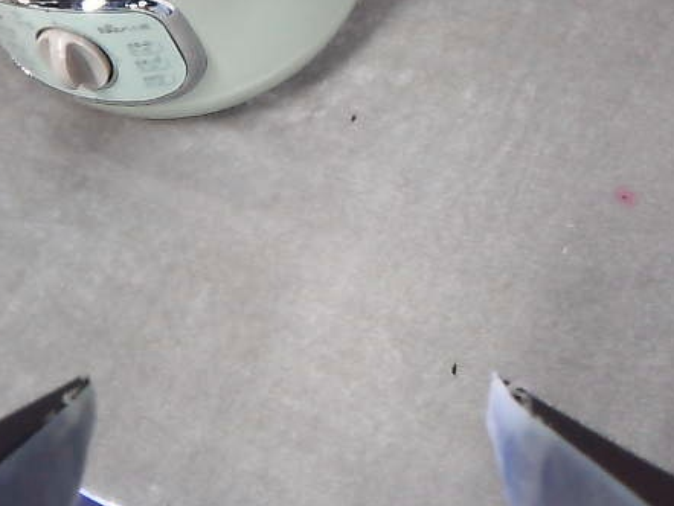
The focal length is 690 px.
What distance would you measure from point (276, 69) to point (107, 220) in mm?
135

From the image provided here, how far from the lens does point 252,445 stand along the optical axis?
346 millimetres

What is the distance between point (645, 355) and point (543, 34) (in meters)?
0.20

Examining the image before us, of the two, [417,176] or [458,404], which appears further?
[417,176]

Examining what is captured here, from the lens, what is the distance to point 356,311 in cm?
36.9

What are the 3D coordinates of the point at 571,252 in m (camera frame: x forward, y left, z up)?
(0.368, -0.123, 0.000)

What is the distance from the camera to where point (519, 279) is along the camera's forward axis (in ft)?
1.20

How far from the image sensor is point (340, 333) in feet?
1.20

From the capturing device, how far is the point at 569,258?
36.7 centimetres

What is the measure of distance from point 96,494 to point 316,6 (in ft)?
0.94

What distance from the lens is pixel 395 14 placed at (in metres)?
0.45

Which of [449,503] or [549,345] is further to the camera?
[549,345]

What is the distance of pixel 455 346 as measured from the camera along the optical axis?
0.35 meters

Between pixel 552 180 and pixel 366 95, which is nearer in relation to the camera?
pixel 552 180

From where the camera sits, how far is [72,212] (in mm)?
414

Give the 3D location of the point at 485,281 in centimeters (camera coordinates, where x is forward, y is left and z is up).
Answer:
(36.7, -7.8, -1.5)

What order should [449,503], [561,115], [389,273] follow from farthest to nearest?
[561,115]
[389,273]
[449,503]

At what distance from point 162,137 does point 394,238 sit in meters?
0.16

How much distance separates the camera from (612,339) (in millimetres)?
347

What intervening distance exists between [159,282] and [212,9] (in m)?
0.15

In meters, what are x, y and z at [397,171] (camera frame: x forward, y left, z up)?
(0.400, -0.035, 0.047)

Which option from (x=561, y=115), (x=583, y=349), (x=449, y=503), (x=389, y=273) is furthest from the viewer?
(x=561, y=115)

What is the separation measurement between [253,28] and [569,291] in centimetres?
21.4
